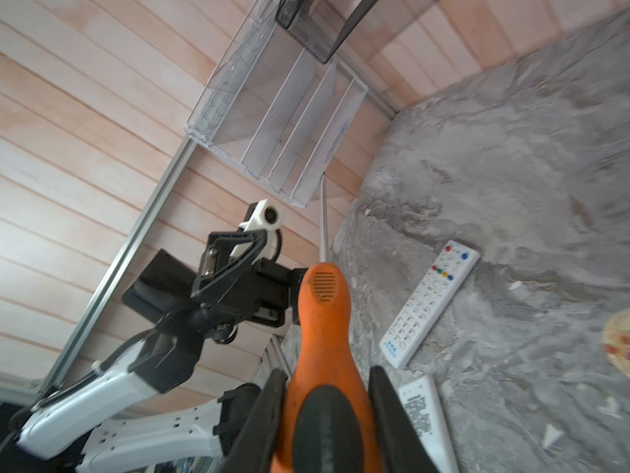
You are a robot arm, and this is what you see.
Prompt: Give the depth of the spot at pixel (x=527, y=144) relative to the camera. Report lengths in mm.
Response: 357 millimeters

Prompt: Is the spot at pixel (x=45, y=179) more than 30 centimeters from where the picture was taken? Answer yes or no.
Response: yes

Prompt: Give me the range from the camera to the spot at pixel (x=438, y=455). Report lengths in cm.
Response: 26.6 centimeters

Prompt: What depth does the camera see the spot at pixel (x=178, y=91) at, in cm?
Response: 63.3 centimeters

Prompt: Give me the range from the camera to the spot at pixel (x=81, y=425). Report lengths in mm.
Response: 351 millimeters

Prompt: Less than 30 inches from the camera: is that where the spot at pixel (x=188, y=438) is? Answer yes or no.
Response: yes

